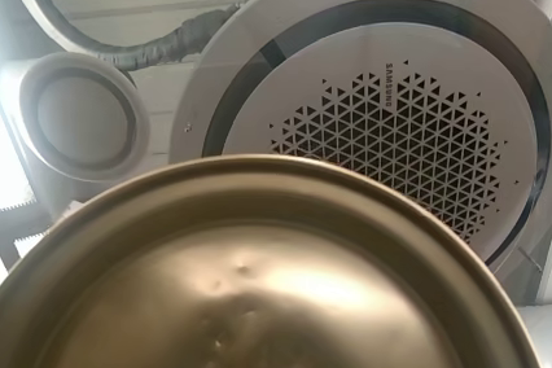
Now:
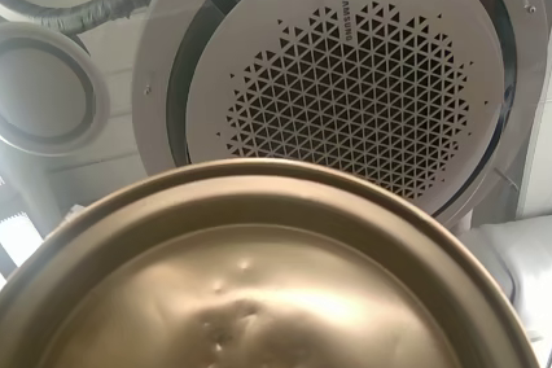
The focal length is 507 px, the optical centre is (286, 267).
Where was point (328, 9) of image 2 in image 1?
[372, 75]
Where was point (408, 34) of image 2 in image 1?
[446, 107]
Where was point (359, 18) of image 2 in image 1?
[400, 87]
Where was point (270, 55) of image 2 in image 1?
[310, 110]
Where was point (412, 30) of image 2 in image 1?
[451, 104]
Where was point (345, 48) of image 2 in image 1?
[383, 113]
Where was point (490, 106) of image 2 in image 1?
[520, 186]
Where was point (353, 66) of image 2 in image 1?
[389, 131]
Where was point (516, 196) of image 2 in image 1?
[537, 281]
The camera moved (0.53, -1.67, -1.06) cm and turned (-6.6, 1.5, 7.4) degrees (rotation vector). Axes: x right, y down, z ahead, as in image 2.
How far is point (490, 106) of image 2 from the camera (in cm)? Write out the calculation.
Same point in image 1: (520, 186)
Lens distortion: small
With the camera's turn undone = (520, 186) rotated by (6.6, -1.5, -7.4) degrees = (494, 97)
Disparity in y = 97 - 106 = -9 px, too small to triangulate
Depth: about 115.4 cm
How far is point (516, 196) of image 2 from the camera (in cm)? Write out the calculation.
Same point in image 1: (537, 281)
Lens distortion: small
With the camera's turn undone = (537, 281) rotated by (6.6, -1.5, -7.4) degrees = (518, 191)
Disparity in y = 191 - 196 = -5 px, too small to triangulate
Depth: about 185.5 cm
